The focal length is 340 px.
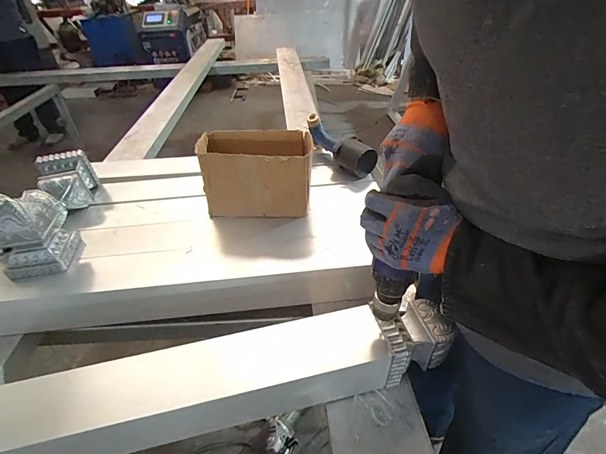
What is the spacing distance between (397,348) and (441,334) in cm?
8.1

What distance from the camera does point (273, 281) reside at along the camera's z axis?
0.700m

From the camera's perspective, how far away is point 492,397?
0.522m

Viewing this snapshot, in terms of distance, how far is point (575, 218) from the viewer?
9.76 inches

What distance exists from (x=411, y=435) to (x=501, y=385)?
0.508ft

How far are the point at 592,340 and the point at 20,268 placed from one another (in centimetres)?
88.8

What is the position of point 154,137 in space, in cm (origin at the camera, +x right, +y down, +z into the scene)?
(-61.9, -37.2, 142.2)

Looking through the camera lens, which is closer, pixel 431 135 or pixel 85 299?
pixel 431 135

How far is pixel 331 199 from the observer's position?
91.7 centimetres

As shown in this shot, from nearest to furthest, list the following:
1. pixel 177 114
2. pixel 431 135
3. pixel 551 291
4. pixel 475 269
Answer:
pixel 551 291, pixel 475 269, pixel 431 135, pixel 177 114

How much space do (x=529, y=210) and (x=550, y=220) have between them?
16mm

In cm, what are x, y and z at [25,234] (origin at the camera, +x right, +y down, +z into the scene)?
(-51.4, 1.4, 63.1)

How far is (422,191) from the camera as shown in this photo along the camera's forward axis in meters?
0.381

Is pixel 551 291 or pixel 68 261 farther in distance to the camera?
pixel 68 261

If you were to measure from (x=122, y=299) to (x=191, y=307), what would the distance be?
12.8cm

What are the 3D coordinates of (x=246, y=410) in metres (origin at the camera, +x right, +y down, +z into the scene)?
(-0.085, 0.274, 0.508)

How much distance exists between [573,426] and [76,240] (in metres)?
0.937

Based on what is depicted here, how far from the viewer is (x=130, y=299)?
639 millimetres

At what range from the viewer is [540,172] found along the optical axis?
241mm

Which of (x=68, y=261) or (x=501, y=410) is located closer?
(x=501, y=410)

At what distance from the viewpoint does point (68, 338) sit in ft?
2.523

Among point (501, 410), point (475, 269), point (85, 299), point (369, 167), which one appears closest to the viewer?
point (475, 269)

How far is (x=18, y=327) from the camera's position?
675 mm
